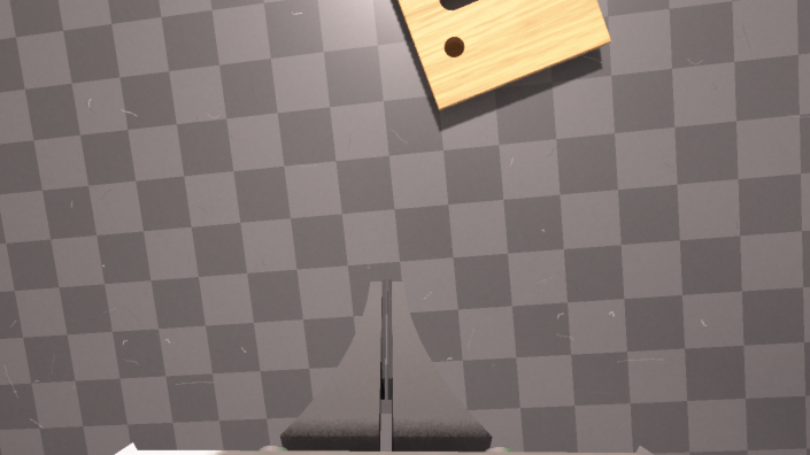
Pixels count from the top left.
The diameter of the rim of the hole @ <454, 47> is 0.010 meters.
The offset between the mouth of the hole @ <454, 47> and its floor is 0.016 meters.
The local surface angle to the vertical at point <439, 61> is 90°.
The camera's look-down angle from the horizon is 79°.
